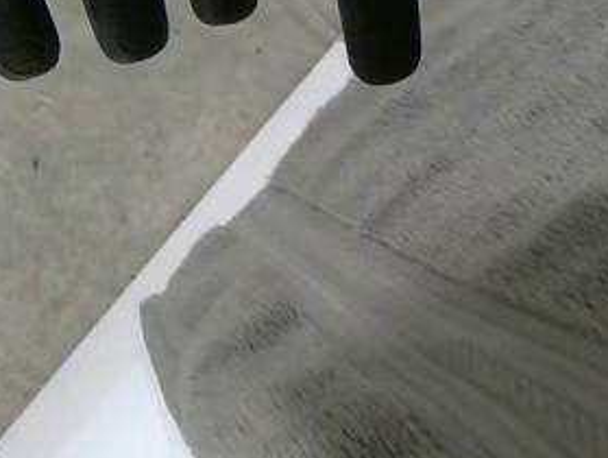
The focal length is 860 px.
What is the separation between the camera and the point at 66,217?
1.955ft

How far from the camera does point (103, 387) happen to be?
475 millimetres

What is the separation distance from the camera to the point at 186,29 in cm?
60.7

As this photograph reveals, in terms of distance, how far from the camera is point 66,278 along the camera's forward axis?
0.600m

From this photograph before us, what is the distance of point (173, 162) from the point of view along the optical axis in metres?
0.614

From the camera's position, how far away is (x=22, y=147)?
0.583 meters

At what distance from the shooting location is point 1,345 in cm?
59.2
